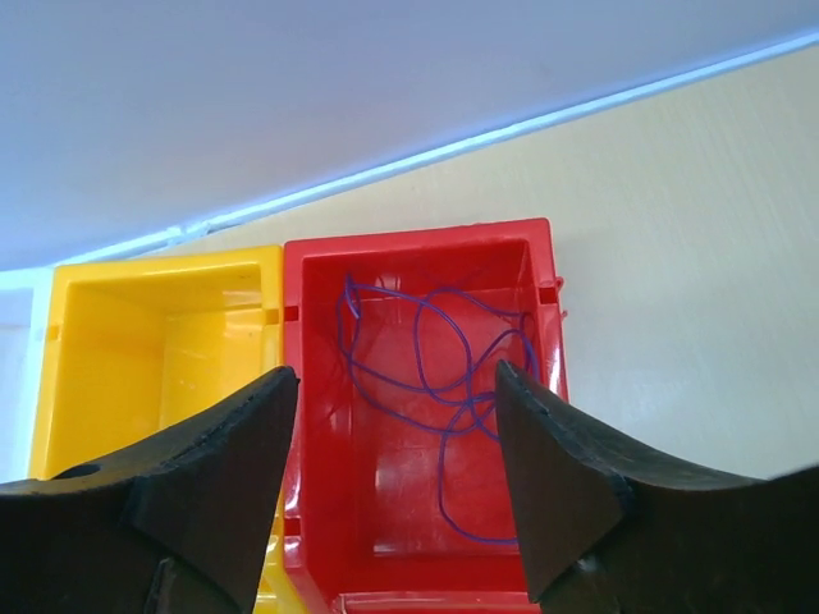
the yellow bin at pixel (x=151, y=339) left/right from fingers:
5.8 inches left
